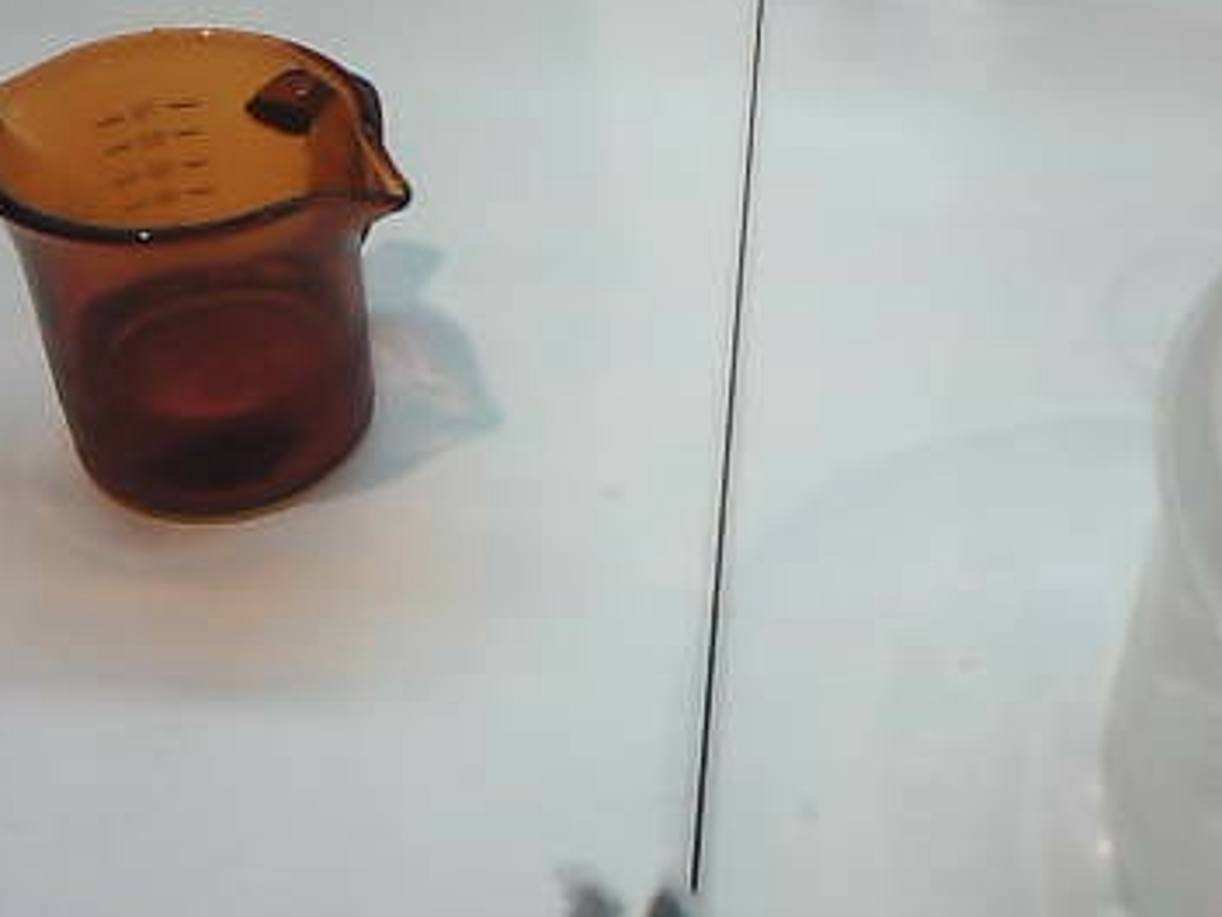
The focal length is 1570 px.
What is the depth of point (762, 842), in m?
0.224
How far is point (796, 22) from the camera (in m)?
0.411
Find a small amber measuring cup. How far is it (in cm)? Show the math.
Pixel: (189, 182)
Opposite edges: (130, 37), (312, 480)
Span in pixels = √((312 − 130)² + (480 − 37)²) = 479 px
True span ≈ 7.9 cm
Distance from the camera = focal length × true span / span in pixels = 1570 × 7.9 / 479 = 25.9 cm
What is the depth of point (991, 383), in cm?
30.5
